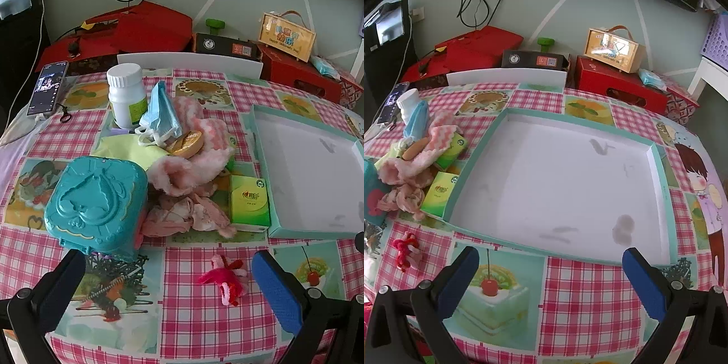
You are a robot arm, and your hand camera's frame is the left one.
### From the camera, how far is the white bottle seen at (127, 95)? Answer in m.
0.250 metres

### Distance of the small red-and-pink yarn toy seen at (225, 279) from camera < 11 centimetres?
no

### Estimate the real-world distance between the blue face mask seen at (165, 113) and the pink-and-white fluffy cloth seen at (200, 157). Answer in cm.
7.3 centimetres

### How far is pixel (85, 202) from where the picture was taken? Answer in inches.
5.3 inches

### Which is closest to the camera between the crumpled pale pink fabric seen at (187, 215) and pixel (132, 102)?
the crumpled pale pink fabric seen at (187, 215)

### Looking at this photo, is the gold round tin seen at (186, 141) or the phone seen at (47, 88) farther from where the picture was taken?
the phone

